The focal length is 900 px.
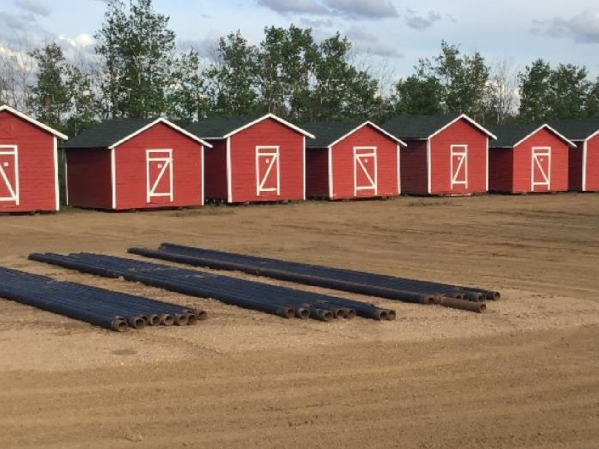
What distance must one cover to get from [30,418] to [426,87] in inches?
2096

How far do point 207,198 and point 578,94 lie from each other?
42.6 m

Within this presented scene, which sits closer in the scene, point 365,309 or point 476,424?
point 476,424

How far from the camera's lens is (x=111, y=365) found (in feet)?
27.4

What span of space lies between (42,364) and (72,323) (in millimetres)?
2020

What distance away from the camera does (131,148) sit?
29.5 metres

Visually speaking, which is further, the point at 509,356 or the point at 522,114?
the point at 522,114

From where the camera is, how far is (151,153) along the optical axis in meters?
29.9

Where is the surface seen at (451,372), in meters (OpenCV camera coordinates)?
(1.37, 1.33, 8.15)

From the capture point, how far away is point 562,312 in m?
11.2

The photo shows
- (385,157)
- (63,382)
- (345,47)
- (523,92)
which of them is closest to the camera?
(63,382)

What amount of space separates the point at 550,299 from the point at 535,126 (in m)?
31.3

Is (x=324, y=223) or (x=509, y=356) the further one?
(x=324, y=223)

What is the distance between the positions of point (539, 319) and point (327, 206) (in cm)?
2237

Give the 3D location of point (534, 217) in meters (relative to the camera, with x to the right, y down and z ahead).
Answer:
(7.36, -0.21, 28.18)

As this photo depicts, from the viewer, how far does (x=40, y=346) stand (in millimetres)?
9205

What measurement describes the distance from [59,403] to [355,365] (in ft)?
8.91

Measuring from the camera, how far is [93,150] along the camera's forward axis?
30.1m

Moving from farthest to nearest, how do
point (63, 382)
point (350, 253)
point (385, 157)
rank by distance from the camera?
point (385, 157), point (350, 253), point (63, 382)

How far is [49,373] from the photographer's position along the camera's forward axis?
26.5ft

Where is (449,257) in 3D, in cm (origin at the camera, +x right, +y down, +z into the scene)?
(289, 63, 1746)

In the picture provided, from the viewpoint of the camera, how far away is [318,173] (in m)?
35.7

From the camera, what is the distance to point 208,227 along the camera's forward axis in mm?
24531
